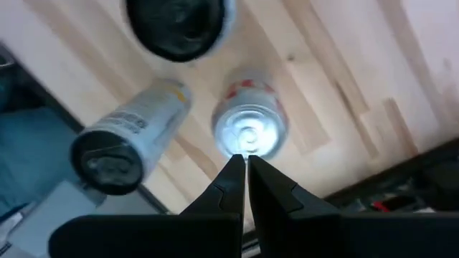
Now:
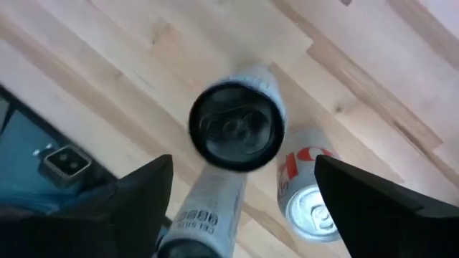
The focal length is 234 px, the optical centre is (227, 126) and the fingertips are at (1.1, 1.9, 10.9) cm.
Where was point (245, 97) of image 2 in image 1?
out of view
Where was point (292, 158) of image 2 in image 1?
[234, 85]
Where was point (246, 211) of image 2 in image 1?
[181, 144]
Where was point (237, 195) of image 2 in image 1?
[174, 115]
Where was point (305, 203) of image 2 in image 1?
[235, 122]
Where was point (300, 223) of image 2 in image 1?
[227, 142]
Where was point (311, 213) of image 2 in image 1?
[239, 133]
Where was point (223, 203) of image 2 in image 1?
[156, 116]
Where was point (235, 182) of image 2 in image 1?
[174, 104]
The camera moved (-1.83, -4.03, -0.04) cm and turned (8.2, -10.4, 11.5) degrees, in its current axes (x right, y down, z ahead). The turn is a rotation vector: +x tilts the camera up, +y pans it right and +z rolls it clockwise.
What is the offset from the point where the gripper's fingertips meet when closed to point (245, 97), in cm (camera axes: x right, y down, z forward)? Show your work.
In image 1: out of view, so can't triangulate
Depth by eye ≈ 12.5 cm
Right of the camera = (x - centre x) * depth / focal length = (245 - 227) * 12.5 / 234 = 1.0 cm
Down from the camera = (y - centre y) * depth / focal length = (97 - 126) * 12.5 / 234 = -1.5 cm
Offset = (right, down, depth) - fingertips = (1.0, -1.5, 12.5) - (1.1, 1.9, 10.9) = (-0.1, -3.4, 1.6) cm
Between the fingers? no
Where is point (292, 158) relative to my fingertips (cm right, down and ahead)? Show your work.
In image 1: (234, 85)
Lens distortion: small
With the camera's turn undone = (234, 85) rotated by (-8.2, 10.4, -11.5) degrees = (271, 113)
Disparity in y = 113 - 158 = -45 px
Pixels from centre = 113 - 126 = -13 px
Depth = (focal length * move down - pixels from centre * move ahead) / disparity = (234 * (-4.03) - (-13) * (-0.04)) / (-45) = (-943.02 - 0.52) / (-45) = -943.54 / (-45) = 21.0 cm
Right of the camera = (x - centre x) * depth / focal length = (292 - 227) * 21.0 / 234 = 5.8 cm
Down from the camera = (y - centre y) * depth / focal length = (158 - 126) * 21.0 / 234 = 2.9 cm
Offset = (right, down, depth) - fingertips = (5.8, 2.9, 21.0) - (1.1, 1.9, 10.9) = (4.7, 1.0, 10.1) cm
Between the fingers? no
